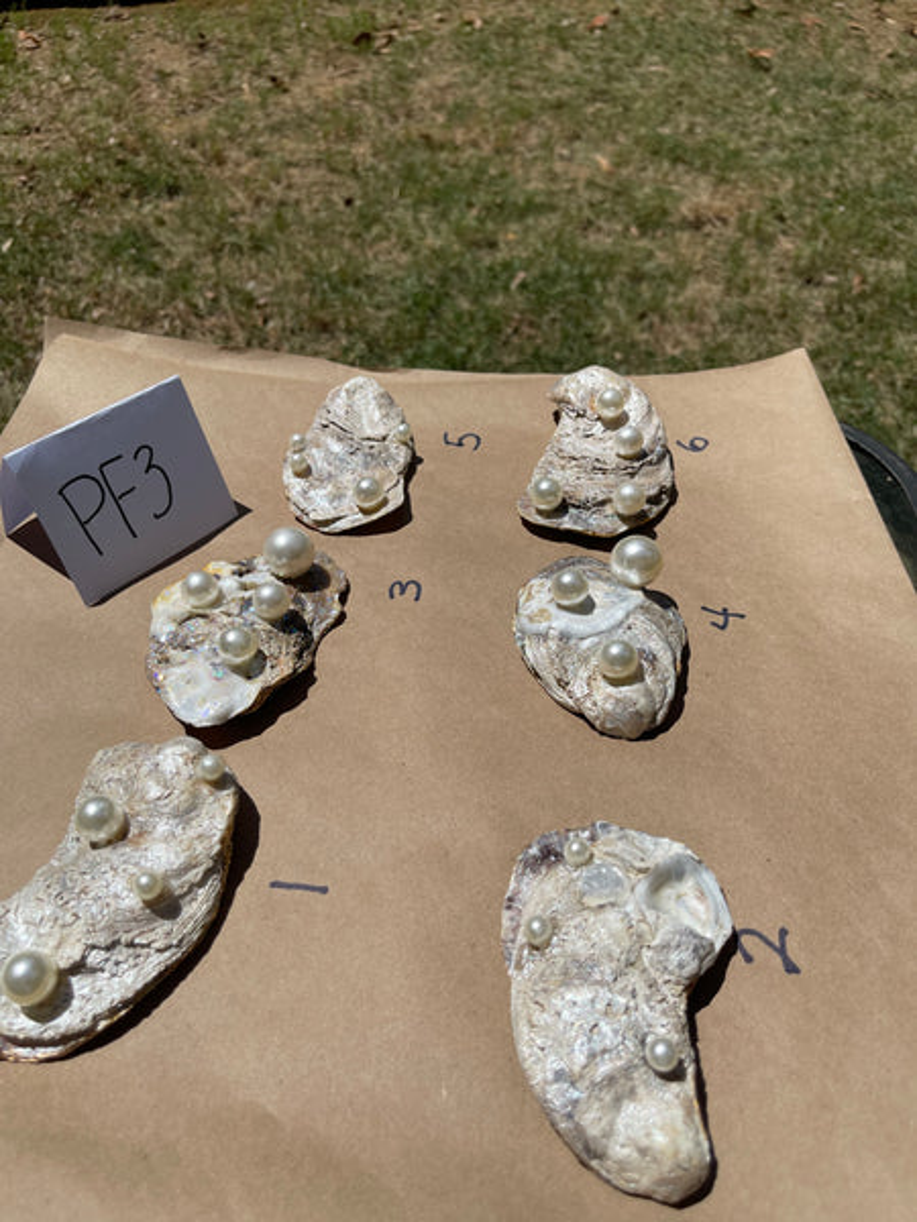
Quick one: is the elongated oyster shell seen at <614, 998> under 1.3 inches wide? no
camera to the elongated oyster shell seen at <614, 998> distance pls approximately 31.2 centimeters
